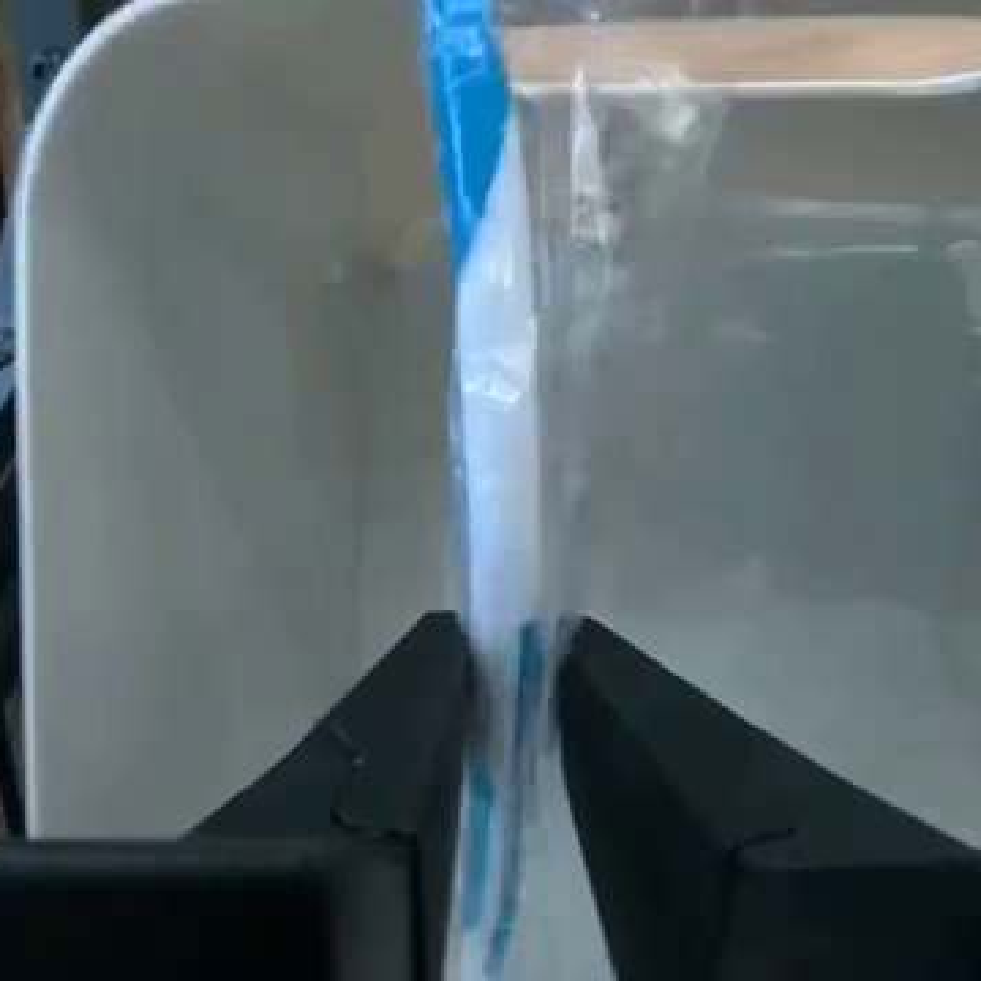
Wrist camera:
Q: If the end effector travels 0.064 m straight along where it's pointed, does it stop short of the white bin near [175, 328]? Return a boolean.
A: False
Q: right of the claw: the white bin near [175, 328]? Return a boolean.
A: False
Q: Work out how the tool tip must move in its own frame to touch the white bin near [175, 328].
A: Left by 0.046 m, up by 0.035 m and forward by 0.030 m
